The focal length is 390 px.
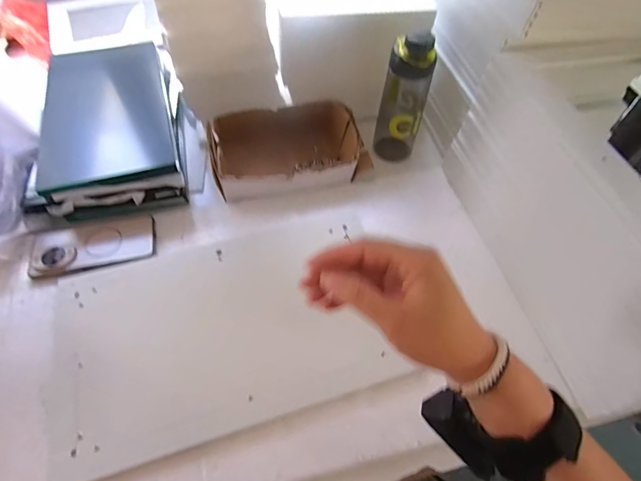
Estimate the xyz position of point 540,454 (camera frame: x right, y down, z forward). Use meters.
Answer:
(0.141, 0.138, 0.249)

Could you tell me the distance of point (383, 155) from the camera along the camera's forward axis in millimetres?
734

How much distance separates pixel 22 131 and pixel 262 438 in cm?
57.3

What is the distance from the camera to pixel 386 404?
0.46 metres

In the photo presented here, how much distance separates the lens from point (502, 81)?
1.749ft

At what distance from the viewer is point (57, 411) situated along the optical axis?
43.4 centimetres

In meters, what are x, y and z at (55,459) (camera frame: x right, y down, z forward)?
(-0.279, 0.231, 0.407)

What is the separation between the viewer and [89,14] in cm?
99.9

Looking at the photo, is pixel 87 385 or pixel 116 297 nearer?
pixel 87 385

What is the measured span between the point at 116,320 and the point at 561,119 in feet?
1.97

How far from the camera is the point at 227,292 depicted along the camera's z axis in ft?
1.71

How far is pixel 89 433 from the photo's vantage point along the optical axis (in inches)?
16.58

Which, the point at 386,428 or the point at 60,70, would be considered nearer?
the point at 386,428

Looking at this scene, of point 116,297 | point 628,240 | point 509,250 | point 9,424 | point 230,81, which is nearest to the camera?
point 628,240

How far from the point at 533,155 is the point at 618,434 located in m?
1.51

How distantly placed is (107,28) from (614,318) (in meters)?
1.20

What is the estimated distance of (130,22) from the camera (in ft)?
2.78

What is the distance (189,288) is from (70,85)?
494 mm

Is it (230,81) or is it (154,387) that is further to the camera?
(230,81)

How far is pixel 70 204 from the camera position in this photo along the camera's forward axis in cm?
56.7

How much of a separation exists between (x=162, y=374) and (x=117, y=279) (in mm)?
155

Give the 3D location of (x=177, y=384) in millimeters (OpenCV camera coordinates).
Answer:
(-169, 171, 458)

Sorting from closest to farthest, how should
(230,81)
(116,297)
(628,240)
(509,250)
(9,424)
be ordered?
1. (628,240)
2. (9,424)
3. (116,297)
4. (509,250)
5. (230,81)
